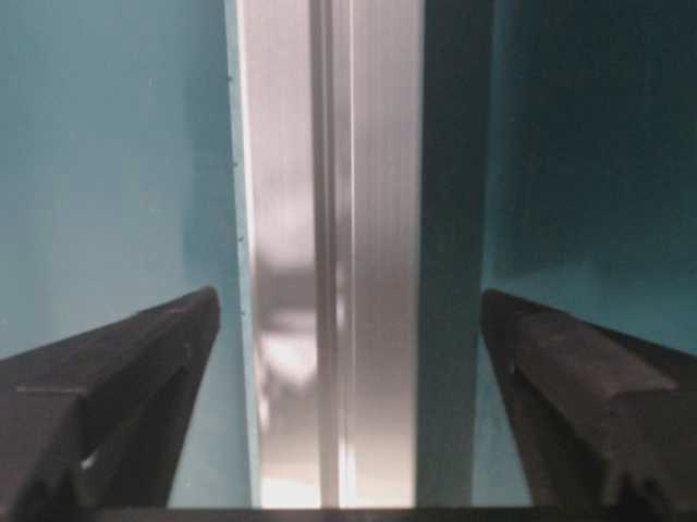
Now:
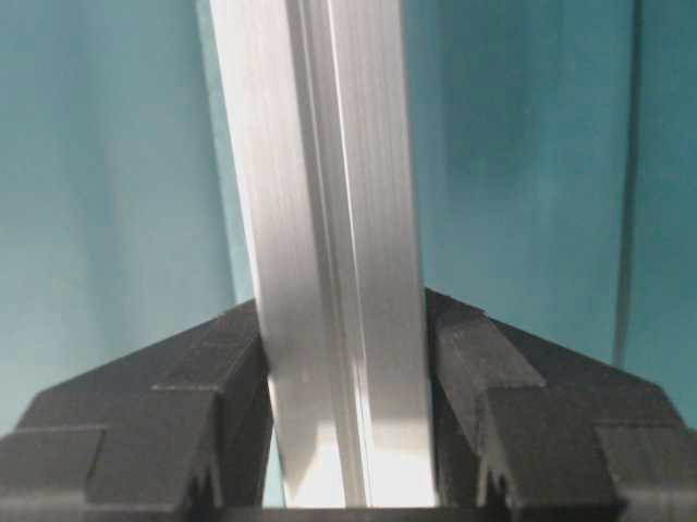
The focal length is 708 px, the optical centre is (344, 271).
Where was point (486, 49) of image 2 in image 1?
out of view
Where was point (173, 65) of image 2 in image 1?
[175, 120]
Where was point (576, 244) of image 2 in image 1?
out of view
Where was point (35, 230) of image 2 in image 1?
out of view
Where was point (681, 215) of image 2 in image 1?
out of view
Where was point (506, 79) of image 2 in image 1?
out of view
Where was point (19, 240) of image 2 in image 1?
out of view
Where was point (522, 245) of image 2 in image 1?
out of view
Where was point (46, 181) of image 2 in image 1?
out of view
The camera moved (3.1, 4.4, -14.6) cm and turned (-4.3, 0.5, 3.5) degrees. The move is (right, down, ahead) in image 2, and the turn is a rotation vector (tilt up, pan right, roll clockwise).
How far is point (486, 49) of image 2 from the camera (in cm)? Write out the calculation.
Match in image 1: out of view, so can't triangulate
Depth ≈ 31.2 cm
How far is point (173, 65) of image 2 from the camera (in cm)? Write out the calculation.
Match in image 1: (175, 120)
Lens distortion: small
Without the rotation = (175, 120) rotated by (4.3, -0.5, -3.5) degrees = (155, 74)
Parallax in x = 155 - 173 = -18 px
Pixels from centre = 155 - 344 = -189 px
Depth = (focal length × move right - pixels from centre × move ahead) / parallax = (708 × 3.1 - (-189) × (-14.6)) / (-18) = (2194.8 - 2759.4) / (-18) = -564.6 / (-18) = 31.4 cm
